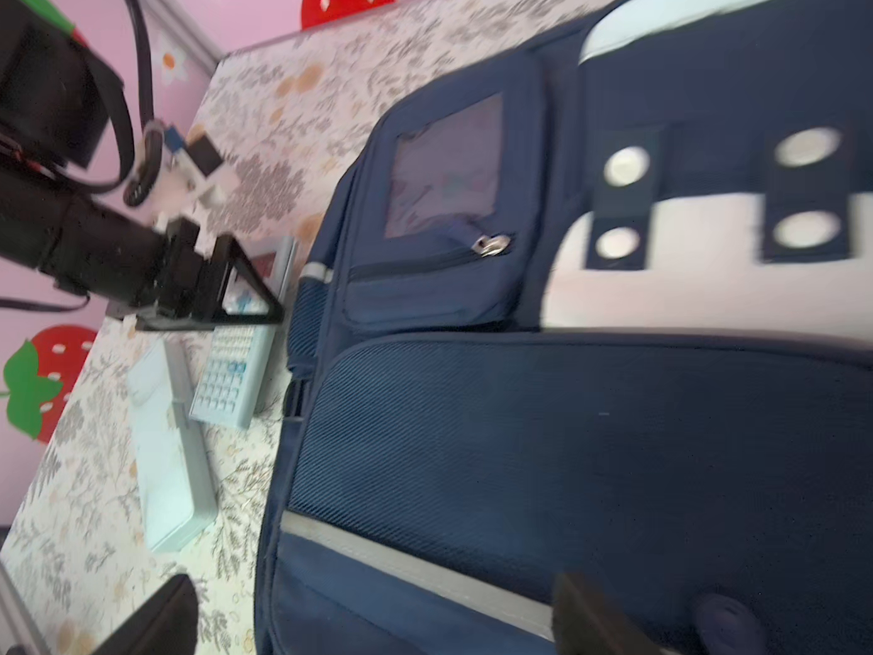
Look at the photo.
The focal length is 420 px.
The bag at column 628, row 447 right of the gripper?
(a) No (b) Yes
b

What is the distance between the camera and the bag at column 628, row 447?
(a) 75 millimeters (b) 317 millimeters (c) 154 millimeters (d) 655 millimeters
c

